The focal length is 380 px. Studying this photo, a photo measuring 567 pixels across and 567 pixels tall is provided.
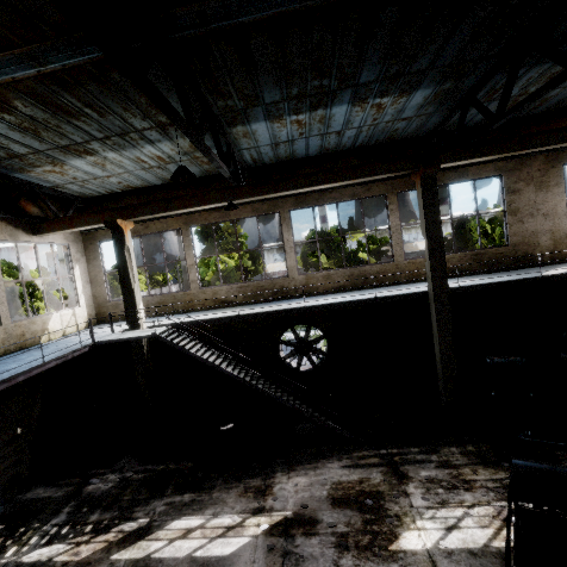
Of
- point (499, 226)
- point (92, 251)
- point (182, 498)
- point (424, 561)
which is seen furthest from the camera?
point (499, 226)

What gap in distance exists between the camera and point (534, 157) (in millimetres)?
14639

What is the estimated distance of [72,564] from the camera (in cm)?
763

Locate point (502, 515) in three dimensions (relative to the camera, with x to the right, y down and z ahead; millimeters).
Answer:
(4369, 4671, 8039)

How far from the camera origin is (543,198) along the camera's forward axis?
1472cm

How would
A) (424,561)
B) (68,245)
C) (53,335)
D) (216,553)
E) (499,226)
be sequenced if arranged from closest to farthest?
1. (424,561)
2. (216,553)
3. (53,335)
4. (68,245)
5. (499,226)

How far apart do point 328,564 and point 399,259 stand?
1071cm

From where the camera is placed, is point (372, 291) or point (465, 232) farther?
point (465, 232)

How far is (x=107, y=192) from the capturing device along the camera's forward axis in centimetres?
1526

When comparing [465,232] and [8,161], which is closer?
[8,161]

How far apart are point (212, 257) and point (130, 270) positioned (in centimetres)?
1869

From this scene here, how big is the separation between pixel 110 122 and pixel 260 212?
23.3 ft

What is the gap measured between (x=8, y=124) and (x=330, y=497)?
1142cm

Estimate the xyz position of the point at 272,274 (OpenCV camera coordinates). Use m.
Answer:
(-1.20, -0.87, 36.97)

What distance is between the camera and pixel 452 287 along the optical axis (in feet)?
41.5

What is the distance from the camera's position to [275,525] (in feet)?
27.1

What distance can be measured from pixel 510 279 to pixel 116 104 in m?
12.3

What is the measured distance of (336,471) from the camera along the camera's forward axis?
10.2m

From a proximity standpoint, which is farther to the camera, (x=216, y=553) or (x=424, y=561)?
(x=216, y=553)

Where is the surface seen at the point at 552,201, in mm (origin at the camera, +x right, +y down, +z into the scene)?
(9607, -2939, 14722)

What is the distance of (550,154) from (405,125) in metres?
5.64

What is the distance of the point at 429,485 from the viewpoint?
9.20 metres

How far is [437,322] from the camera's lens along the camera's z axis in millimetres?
12182
